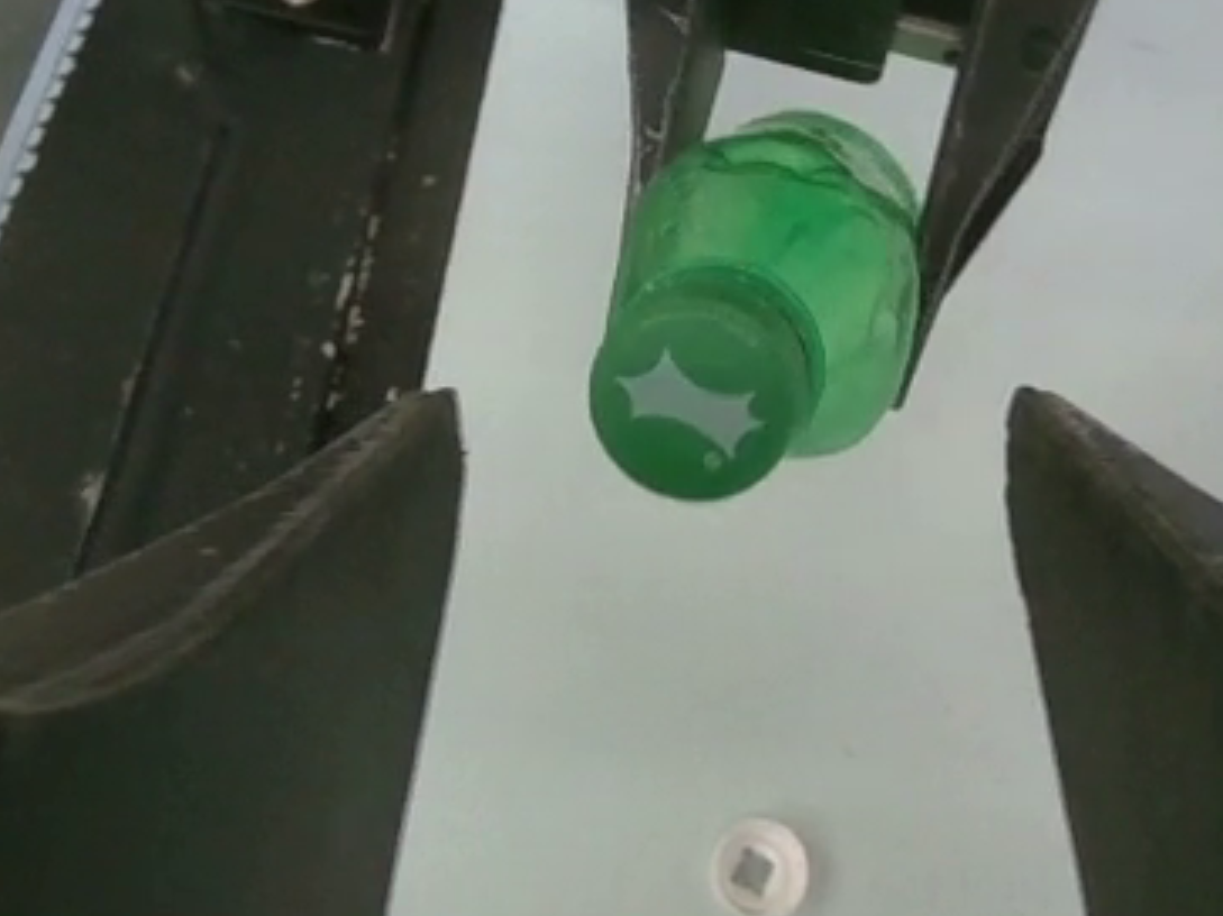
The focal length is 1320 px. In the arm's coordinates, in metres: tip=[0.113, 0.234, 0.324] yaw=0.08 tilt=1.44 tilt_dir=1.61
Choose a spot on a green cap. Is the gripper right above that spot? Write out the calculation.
Green cap: pixel (699, 375)
Spot straight below the gripper: (437, 826)
Error right in the image ≈ 0.005 m
Error up in the image ≈ 0.019 m
Image right, in the arm's axes = (cos(yaw), sin(yaw)) = (cos(0.08), sin(0.08)) = (0.997, 0.080)
Image up, in the arm's axes = (-sin(yaw), cos(yaw)) = (-0.080, 0.997)
Move = error right × image right + error up × image up = 0.005 × (0.997, 0.080) + 0.019 × (-0.080, 0.997) = (0.003, 0.019) m
New position = tip + move = (0.113, 0.234) + (0.003, 0.019) = (0.116, 0.253) m
Length of the move = √(0.003² + 0.019²) = 0.019 m
Lined up (within 0.02 m)? 0.019 < 0.02, so yes
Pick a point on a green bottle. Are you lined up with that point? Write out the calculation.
Green bottle: pixel (766, 301)
Spot straight below the gripper: (437, 826)
Error right in the image ≈ 0.014 m
Error up in the image ≈ 0.033 m
Image right, in the arm's axes = (cos(yaw), sin(yaw)) = (cos(0.08), sin(0.08)) = (0.997, 0.080)
Image up, in the arm's axes = (-sin(yaw), cos(yaw)) = (-0.080, 0.997)
Move = error right × image right + error up × image up = 0.014 × (0.997, 0.080) + 0.033 × (-0.080, 0.997) = (0.011, 0.034) m
New position = tip + move = (0.113, 0.234) + (0.011, 0.034) = (0.124, 0.268) m
Length of the move = √(0.011² + 0.034²) = 0.036 m
Lined up (within 0.02 m)? 0.036 ≥ 0.02, so no
